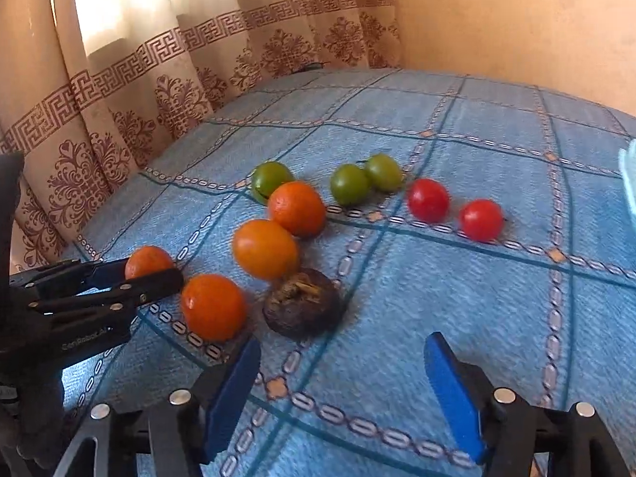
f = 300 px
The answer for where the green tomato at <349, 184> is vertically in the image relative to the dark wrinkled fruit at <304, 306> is up.
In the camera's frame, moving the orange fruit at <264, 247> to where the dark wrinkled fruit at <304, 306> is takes 26 mm to the right, 30 mm down and 24 mm back.
